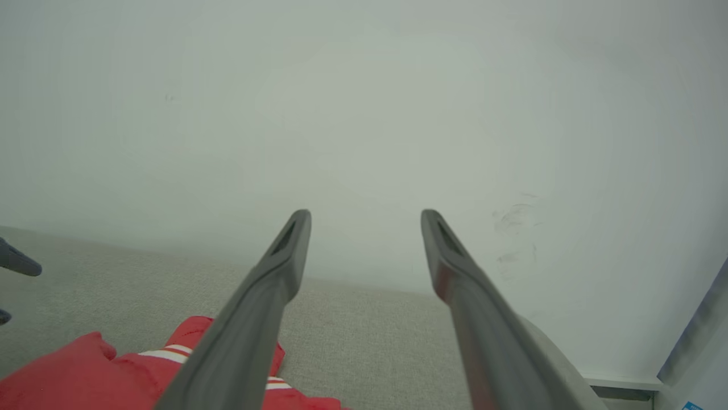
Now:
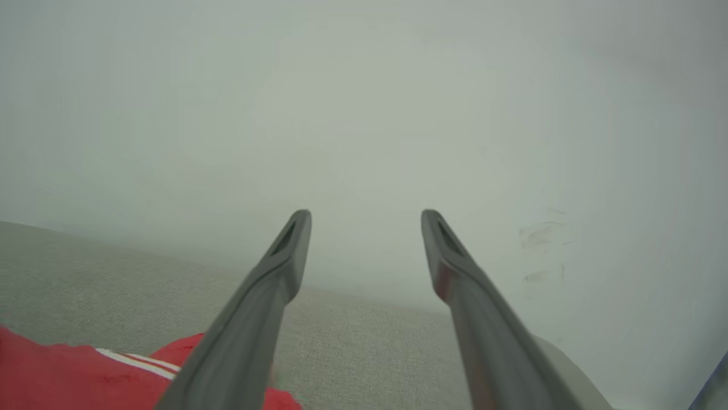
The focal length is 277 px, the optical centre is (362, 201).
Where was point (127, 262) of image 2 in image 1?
[110, 258]
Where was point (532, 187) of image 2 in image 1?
[502, 171]
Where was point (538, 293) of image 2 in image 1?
[512, 272]
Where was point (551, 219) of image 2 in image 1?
[521, 202]
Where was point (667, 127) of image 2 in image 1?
[627, 111]
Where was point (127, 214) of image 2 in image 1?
[108, 213]
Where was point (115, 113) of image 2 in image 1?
[91, 111]
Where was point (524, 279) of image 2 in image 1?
[499, 259]
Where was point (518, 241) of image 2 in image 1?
[491, 224]
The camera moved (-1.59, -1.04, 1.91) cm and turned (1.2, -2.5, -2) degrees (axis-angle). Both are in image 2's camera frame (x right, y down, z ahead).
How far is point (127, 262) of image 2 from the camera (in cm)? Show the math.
In image 1: (110, 258)
Lens distortion: too large to triangulate
Estimated depth ≈ 40.9 cm
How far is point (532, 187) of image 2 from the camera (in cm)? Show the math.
In image 1: (502, 171)
Lens distortion: small
Corrected for the turn = (502, 171) rotated by (-1.2, 2.5, 2) degrees = (518, 181)
Parallax in x = 518 - 532 = -14 px
Pixels from centre = 518 - 362 = 156 px
Depth = (focal length × move right - pixels from centre × move ahead) / parallax = (277 × (-1.59) - 156 × 1.91) / (-14) = (-440.43 - 297.96) / (-14) = -738.39 / (-14) = 52.7 cm
